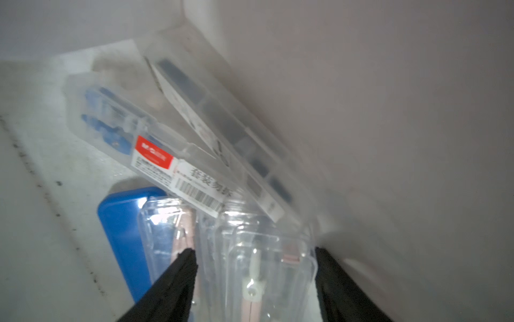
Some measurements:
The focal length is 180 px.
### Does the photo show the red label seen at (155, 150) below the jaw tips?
no

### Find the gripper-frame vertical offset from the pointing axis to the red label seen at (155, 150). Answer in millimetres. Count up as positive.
48

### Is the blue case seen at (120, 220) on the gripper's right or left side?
left

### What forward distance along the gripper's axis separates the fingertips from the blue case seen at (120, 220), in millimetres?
29

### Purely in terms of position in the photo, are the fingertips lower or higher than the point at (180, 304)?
higher

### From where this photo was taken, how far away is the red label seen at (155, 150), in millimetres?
96

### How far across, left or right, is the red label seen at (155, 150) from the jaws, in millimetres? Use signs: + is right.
-54

